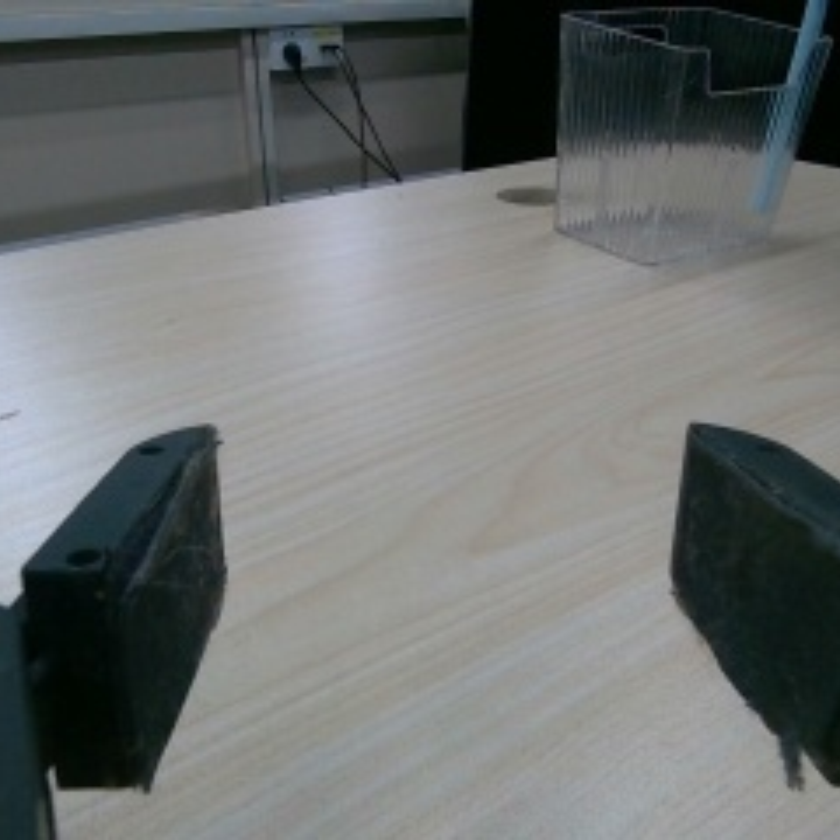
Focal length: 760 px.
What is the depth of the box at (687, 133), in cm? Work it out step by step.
True size ≈ 12.3 cm
Endpoints: (558, 133), (799, 133)
Size in pixels = 799 - 558 = 241 px
Depth = focal length · true size / size in pixels = 760 · 12.3 / 241 = 38.8 cm
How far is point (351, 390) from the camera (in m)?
0.287
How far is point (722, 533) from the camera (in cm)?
8.7
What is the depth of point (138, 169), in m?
1.491
